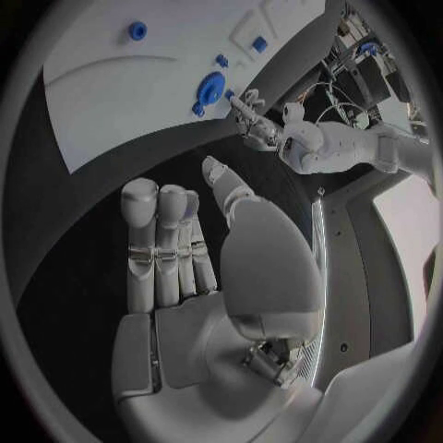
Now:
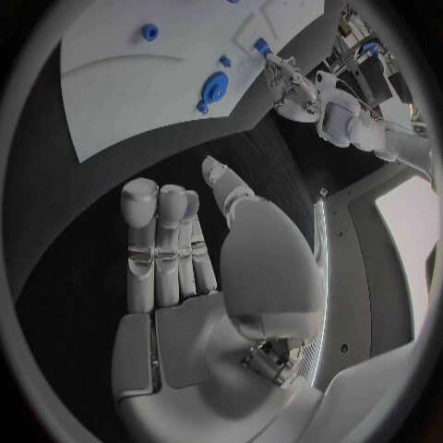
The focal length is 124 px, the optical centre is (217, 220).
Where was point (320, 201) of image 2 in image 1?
[318, 201]
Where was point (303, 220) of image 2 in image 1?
[301, 219]
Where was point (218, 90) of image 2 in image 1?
[214, 92]
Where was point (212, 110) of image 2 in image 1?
[209, 112]
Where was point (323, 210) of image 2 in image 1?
[321, 210]
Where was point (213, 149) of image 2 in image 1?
[213, 150]
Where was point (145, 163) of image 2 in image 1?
[140, 168]
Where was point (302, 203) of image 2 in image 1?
[300, 203]
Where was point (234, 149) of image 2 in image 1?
[232, 149]
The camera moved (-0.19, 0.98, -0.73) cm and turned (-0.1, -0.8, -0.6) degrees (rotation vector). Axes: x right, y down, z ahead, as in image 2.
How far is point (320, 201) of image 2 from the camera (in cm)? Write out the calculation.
Match in image 1: (318, 201)
Lens distortion: too large to triangulate
Estimated depth ≈ 201.7 cm
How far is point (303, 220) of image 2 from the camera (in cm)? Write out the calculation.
Match in image 1: (301, 219)
Lens distortion: too large to triangulate
Estimated depth ≈ 155.5 cm
